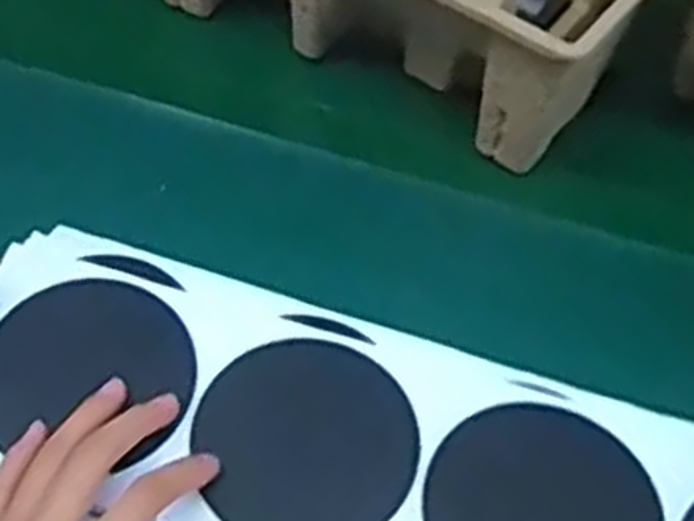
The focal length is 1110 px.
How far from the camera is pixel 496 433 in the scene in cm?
47.8

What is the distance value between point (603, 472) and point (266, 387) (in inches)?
5.71

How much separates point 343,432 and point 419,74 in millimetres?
240

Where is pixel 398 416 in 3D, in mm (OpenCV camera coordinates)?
(21, 66, 476)

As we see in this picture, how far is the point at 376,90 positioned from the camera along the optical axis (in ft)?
2.089

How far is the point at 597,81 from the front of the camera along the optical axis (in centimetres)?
63.1

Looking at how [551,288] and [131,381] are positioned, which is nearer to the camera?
[131,381]

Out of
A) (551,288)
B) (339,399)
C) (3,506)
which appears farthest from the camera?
(551,288)

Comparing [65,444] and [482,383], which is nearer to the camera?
[65,444]

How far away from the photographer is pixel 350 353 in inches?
19.41

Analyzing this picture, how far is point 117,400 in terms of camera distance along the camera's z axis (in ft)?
1.534

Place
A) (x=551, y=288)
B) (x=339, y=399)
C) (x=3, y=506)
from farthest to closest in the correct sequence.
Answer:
(x=551, y=288)
(x=339, y=399)
(x=3, y=506)

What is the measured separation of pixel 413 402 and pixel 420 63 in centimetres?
22.2

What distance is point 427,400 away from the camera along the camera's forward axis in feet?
1.586

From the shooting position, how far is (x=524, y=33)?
0.524 m

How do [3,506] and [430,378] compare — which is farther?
[430,378]

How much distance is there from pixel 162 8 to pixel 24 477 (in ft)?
1.101

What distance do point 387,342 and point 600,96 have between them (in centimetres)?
21.9

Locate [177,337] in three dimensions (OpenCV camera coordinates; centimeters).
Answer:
(-7.6, 3.4, 49.1)

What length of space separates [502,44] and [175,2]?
0.217 m

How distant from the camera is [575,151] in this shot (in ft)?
2.020

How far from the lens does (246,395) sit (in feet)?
1.562

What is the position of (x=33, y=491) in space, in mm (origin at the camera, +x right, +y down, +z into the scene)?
(-122, 90, 429)
